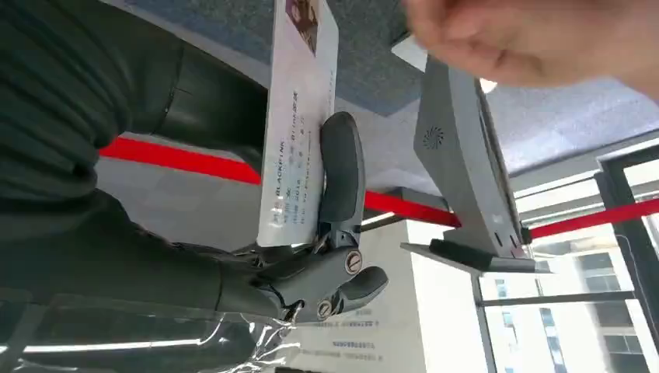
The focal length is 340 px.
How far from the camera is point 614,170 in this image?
9.334 ft

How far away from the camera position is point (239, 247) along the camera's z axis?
5.712 meters

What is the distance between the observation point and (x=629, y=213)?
1.133 m

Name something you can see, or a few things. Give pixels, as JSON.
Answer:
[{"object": "white printed card", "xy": [299, 116]}]
